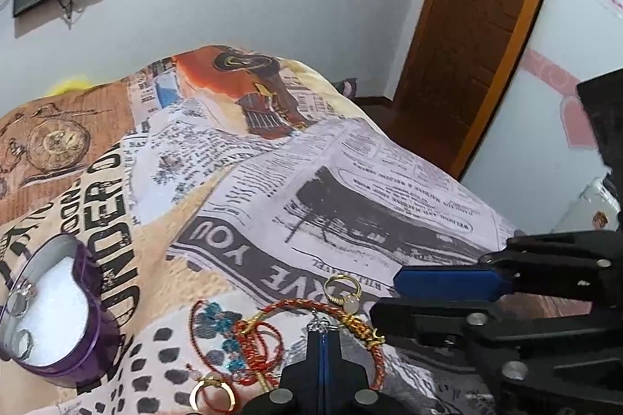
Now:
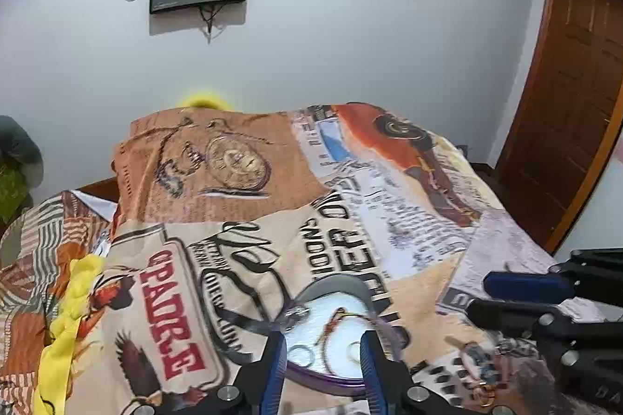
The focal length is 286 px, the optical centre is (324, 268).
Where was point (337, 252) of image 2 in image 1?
[86, 209]
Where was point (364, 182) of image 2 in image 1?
[158, 121]
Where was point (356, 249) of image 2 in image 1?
[110, 199]
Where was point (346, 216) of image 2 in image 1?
[115, 164]
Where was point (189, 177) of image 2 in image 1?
[11, 174]
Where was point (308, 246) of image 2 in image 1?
[64, 212]
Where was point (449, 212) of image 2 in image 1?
[266, 129]
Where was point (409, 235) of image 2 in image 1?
[179, 163]
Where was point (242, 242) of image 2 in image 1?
[27, 227]
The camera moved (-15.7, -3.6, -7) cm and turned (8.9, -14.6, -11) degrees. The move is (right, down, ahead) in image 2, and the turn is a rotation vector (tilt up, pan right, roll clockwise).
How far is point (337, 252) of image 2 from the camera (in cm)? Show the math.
In image 1: (86, 209)
Lens distortion: too large to triangulate
Depth: about 30.4 cm
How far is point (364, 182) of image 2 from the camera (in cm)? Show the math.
In image 1: (158, 121)
Lens distortion: too large to triangulate
Depth: about 42.1 cm
